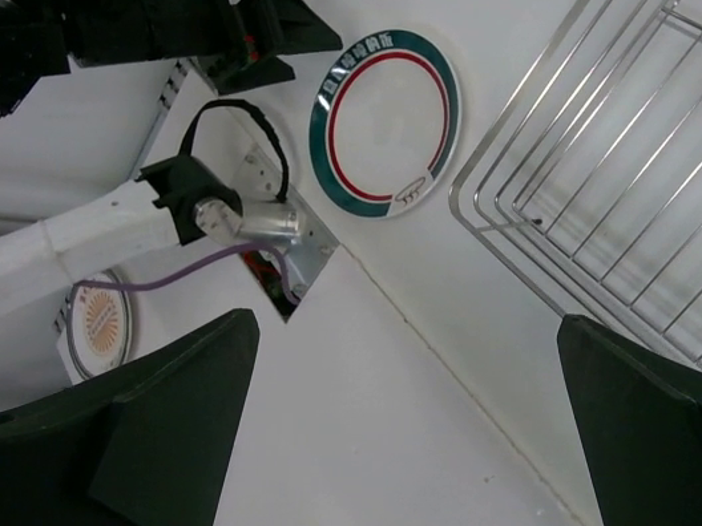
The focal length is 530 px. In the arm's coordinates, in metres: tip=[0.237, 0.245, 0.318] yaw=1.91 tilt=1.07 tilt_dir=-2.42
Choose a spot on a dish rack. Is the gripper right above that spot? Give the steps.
Dish rack: pixel (670, 164)
Where the gripper would land: (632, 306)
Error right in the picture ≈ 0.031 m
Error up in the picture ≈ 0.112 m
Picture right, in the arm's axes = (cos(yaw), sin(yaw)) = (cos(1.91), sin(1.91)) = (-0.333, 0.943)
Picture up, in the arm's axes = (-sin(yaw), cos(yaw)) = (-0.943, -0.333)
Move = error right × picture right + error up × picture up = 0.031 × (-0.333, 0.943) + 0.112 × (-0.943, -0.333) = (-0.116, -0.008) m
New position = tip + move = (0.237, 0.245) + (-0.116, -0.008) = (0.121, 0.237) m
Distance to move = √((-0.116)² + (-0.008)²) = 0.116 m
Lined up (within 0.02 m)? 0.116 ≥ 0.02, so no
